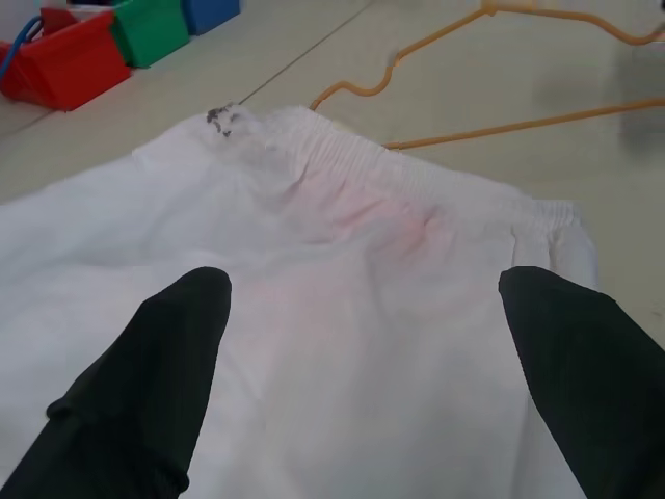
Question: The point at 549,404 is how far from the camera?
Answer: 0.078 m

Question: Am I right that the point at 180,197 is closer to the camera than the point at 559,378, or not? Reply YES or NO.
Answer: NO

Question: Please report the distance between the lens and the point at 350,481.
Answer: 0.158 m

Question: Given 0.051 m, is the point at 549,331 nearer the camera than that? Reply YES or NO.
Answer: NO

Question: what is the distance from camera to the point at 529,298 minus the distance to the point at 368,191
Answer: -0.184 m

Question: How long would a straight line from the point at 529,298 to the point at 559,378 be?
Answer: 0.017 m

